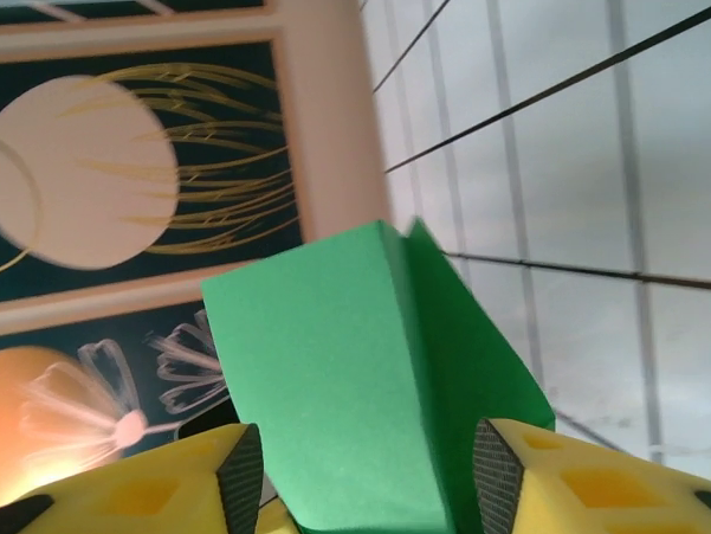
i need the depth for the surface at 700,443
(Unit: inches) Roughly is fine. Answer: 8 in
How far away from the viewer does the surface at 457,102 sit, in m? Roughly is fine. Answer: 0.37 m
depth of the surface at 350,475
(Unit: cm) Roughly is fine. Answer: 15 cm
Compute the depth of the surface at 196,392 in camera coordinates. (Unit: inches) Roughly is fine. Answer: 27 in
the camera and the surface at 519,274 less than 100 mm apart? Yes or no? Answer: No
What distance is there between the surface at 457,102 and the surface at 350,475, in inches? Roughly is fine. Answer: 12 in
